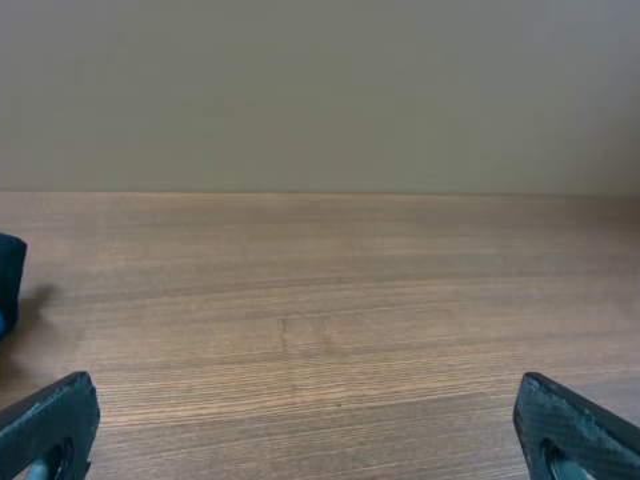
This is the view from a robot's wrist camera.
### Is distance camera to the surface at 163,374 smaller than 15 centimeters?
Nope

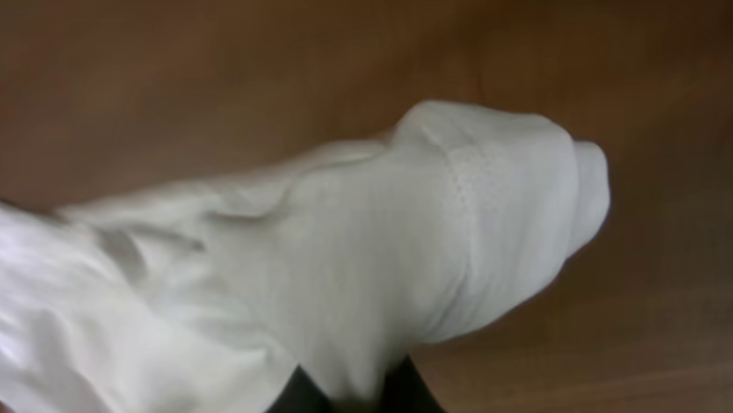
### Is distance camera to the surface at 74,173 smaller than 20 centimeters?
Nope

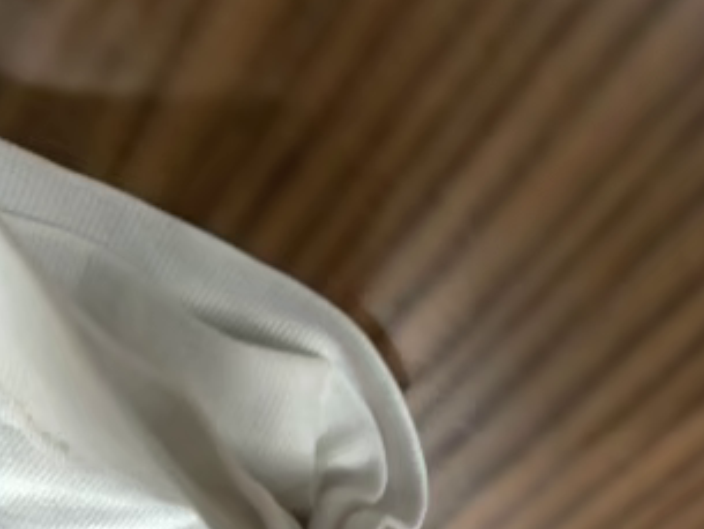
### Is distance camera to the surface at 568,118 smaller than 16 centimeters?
Yep

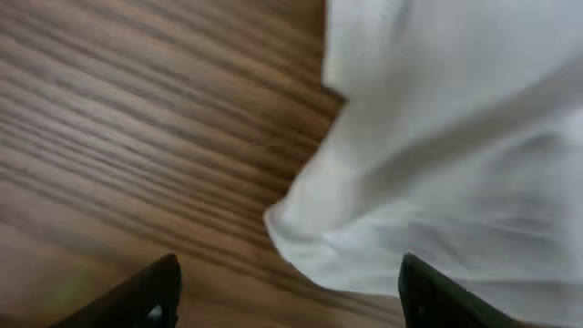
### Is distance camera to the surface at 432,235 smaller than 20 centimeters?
Yep

